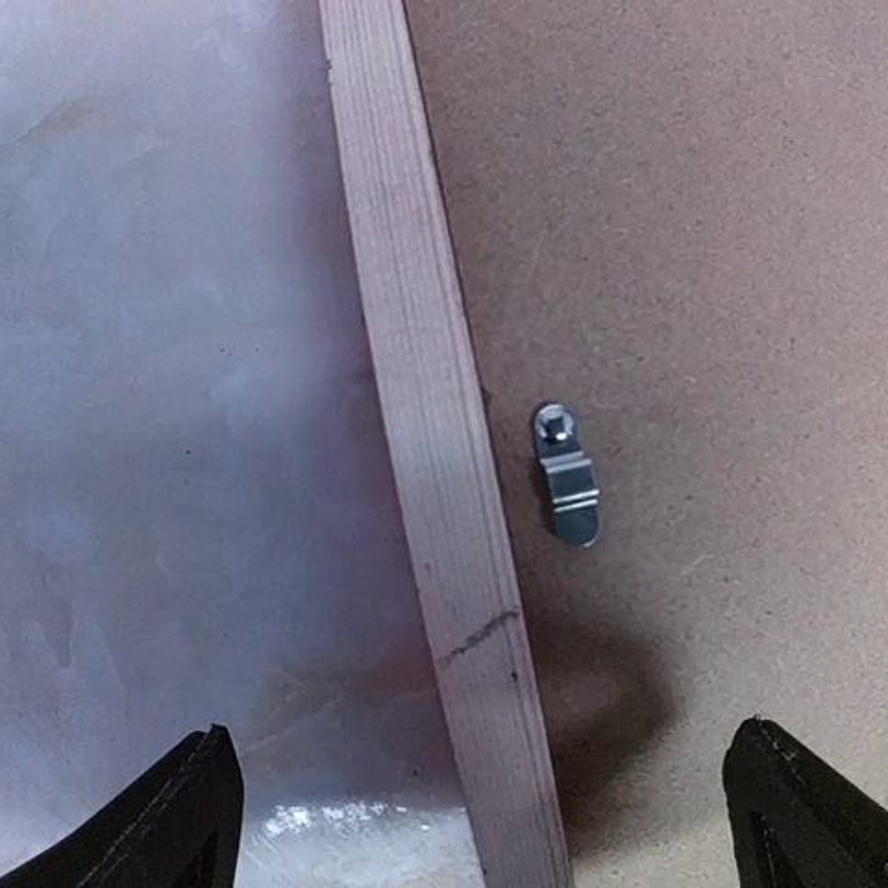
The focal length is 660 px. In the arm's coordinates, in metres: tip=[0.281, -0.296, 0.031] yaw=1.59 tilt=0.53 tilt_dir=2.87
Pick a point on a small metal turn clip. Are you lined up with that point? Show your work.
Small metal turn clip: at (568, 474)
Spot straight below the gripper: (481, 768)
Gap right in the image ≈ 0.018 m
Gap up in the image ≈ 0.046 m
Image right, in the arm's axes = (cos(yaw), sin(yaw)) = (cos(1.59), sin(1.59)) = (-0.019, 1.000)
Image up, in the arm's axes = (-sin(yaw), cos(yaw)) = (-1.000, -0.019)
Move = gap right * image right + gap up * image up = 0.018 * (-0.019, 1.000) + 0.046 * (-1.000, -0.019) = (-0.046, 0.017) m
New position = tip + move = (0.281, -0.296) + (-0.046, 0.017) = (0.235, -0.279) m
Distance to move = sqrt((-0.046)^2 + 0.017^2) = 0.049 m
Lined up (within 0.02 m)? 0.049 >= 0.02, so no
